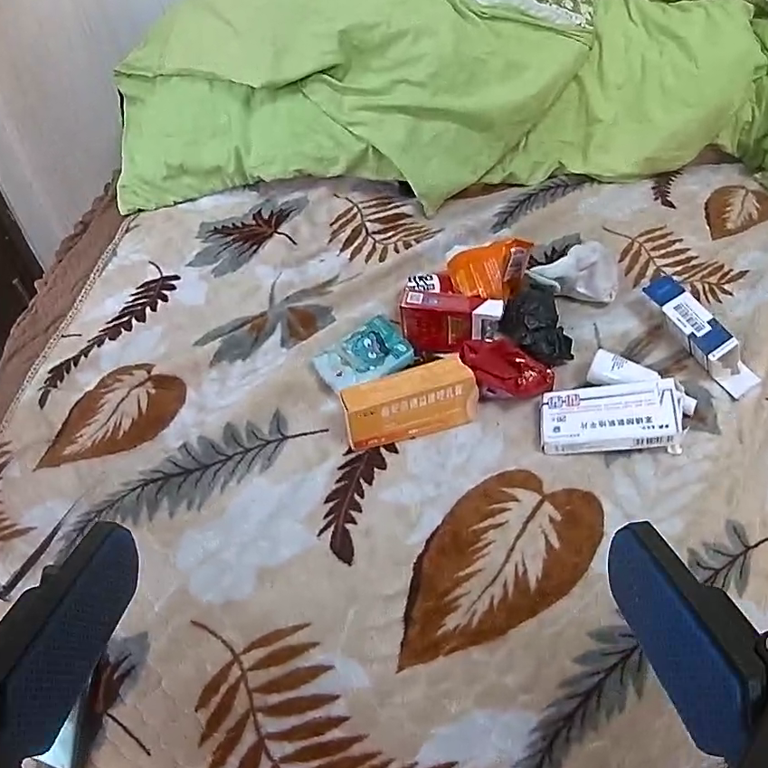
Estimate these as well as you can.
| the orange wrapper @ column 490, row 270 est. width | 6.8 cm. |
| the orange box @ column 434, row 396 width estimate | 5.4 cm. |
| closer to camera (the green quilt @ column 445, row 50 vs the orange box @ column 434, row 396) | The orange box. |
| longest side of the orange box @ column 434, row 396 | 10.5 cm. |
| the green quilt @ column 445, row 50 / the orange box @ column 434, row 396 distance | 45.3 cm. |
